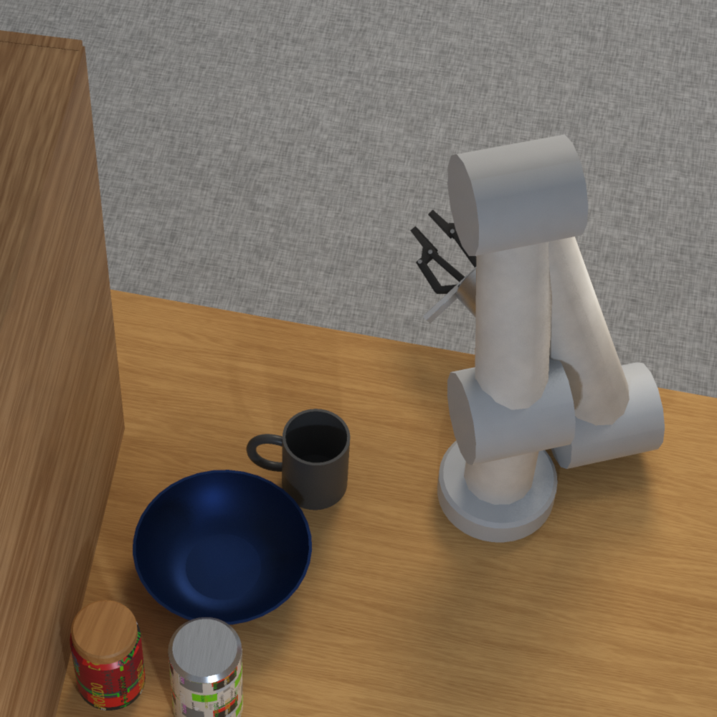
Distance (the can at pixel column 206, row 670, the mug at pixel column 310, row 457):
1.1 feet
point column 302, row 457 camera depth:
6.7 feet
the can at pixel column 206, row 670 distance from viewpoint:
5.8 feet
the jar at pixel column 107, row 655 depth:
5.9 feet
camera depth of the bowl at pixel column 222, row 546:
6.5 feet
sensor-to-point column 463, row 363 distance:
7.0 feet
